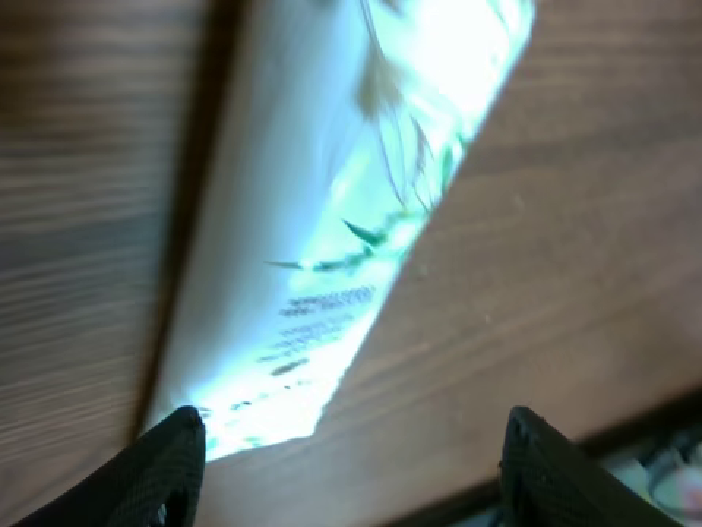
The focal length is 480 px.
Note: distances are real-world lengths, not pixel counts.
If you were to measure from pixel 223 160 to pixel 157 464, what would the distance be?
0.214 ft

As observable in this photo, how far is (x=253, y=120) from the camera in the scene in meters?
0.096

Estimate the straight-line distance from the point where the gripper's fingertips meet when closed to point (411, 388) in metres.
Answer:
0.138

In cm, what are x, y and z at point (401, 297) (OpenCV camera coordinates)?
(1.9, 1.3, 18.1)

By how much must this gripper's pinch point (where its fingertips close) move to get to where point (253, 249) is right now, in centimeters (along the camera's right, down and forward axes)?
(-2.0, -3.7, 1.2)

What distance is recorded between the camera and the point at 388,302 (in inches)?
7.05

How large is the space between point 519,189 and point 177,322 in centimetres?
12.2

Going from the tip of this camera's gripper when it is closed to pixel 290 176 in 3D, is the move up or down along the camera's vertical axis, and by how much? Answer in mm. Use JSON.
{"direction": "up", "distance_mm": 52}

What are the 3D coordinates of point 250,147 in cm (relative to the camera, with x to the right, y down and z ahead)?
(-2.1, -2.4, 9.8)

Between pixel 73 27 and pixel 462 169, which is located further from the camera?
pixel 462 169

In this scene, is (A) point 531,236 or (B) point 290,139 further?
(A) point 531,236

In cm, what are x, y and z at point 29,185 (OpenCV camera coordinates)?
(-7.2, -1.7, 10.5)

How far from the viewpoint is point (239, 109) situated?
0.099 meters

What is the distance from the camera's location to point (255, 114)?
3.74 inches

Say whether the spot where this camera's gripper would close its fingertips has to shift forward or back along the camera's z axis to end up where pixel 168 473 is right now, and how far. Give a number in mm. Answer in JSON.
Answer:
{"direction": "back", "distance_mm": 24}

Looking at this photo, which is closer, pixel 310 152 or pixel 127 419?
pixel 310 152

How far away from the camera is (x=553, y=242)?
0.196 meters

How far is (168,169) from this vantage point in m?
0.115

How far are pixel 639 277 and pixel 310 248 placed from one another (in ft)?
0.698

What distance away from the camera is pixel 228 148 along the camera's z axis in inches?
4.10

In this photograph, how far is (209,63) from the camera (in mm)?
103

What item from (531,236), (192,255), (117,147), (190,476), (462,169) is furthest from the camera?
(531,236)

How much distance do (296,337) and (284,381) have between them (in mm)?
22

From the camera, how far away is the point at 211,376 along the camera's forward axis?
128mm

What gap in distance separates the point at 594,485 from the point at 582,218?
153 mm

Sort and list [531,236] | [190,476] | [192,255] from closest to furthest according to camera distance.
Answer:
[190,476] < [192,255] < [531,236]

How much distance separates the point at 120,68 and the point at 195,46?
1.6 centimetres
